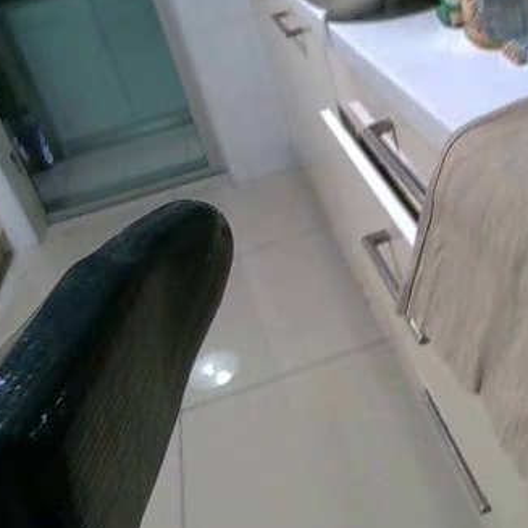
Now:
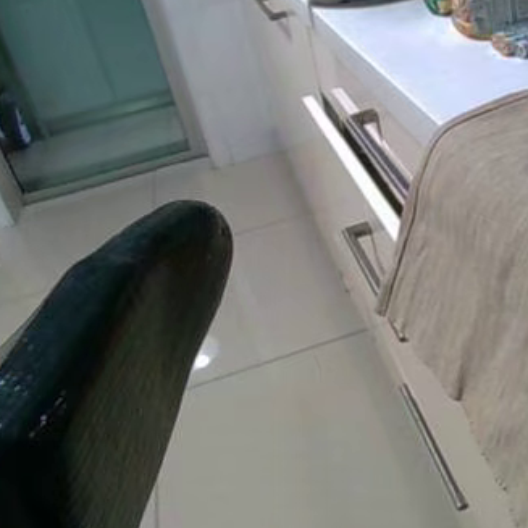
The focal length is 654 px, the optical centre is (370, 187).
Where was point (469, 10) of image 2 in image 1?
[480, 21]
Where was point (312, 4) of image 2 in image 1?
[327, 19]
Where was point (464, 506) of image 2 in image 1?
[487, 509]
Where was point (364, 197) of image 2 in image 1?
[381, 205]
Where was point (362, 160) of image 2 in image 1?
[379, 170]
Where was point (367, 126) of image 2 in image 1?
[383, 136]
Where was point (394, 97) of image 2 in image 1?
[409, 106]
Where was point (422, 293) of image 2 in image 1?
[440, 292]
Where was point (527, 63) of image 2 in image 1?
out of view
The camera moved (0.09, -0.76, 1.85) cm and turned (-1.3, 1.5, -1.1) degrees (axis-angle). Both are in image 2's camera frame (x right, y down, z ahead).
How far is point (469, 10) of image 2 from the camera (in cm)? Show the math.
Match in image 1: (480, 21)
Lens distortion: small
With the camera's turn undone = (480, 21) rotated by (1.3, -1.5, 1.1) degrees = (466, 8)
Parallax in x = 466 - 469 = -3 px, too small to triangulate
Depth ~ 56.1 cm
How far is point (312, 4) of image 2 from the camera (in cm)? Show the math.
Match in image 1: (327, 19)
Lens distortion: small
With the camera's turn undone = (327, 19) rotated by (1.3, -1.5, 1.1) degrees = (313, 2)
Parallax in y = 2 - 4 = -2 px, too small to triangulate
Depth ~ 80.6 cm
